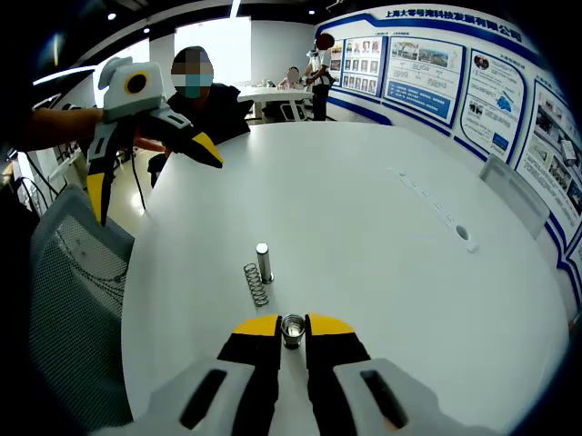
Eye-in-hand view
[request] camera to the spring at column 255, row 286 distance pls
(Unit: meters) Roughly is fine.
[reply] ~0.21 m
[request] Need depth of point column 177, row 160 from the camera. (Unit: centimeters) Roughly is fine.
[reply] ~45 cm
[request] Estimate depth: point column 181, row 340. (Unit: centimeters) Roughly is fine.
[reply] ~15 cm
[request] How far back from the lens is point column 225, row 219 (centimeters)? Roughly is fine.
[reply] ~29 cm
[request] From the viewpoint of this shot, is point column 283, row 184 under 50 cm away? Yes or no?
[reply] yes
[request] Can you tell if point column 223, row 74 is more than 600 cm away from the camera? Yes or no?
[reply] no
